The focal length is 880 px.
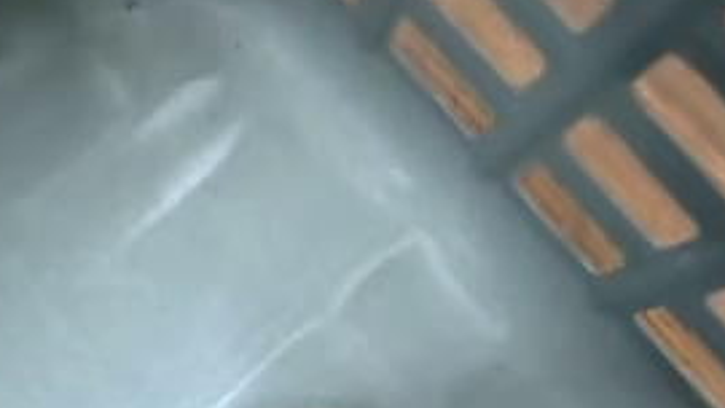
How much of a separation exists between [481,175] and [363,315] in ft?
0.120

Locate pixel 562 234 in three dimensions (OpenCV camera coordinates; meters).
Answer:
(0.038, 0.006, 0.165)

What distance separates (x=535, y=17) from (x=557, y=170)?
3.2cm

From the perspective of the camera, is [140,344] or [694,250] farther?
[140,344]

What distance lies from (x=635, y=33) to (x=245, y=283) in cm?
9.1

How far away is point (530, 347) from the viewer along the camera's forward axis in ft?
0.572

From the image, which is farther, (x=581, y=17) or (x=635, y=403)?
(x=635, y=403)

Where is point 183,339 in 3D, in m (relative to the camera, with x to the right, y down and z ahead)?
(-0.035, 0.027, 0.170)

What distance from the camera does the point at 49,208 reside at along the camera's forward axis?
172mm

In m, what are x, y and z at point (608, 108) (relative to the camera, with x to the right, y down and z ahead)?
(0.036, -0.014, 0.131)

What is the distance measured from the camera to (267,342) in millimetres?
172

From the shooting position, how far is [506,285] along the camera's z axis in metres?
0.176

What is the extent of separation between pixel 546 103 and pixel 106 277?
0.090 meters

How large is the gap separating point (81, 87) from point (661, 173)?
0.371ft

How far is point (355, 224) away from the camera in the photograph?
178mm

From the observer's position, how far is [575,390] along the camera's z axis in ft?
0.569

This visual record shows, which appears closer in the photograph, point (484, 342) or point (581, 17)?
point (581, 17)

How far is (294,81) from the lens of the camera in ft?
0.595

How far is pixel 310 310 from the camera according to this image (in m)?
0.174

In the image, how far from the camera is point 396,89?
17.9cm

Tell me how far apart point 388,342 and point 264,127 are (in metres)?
0.051
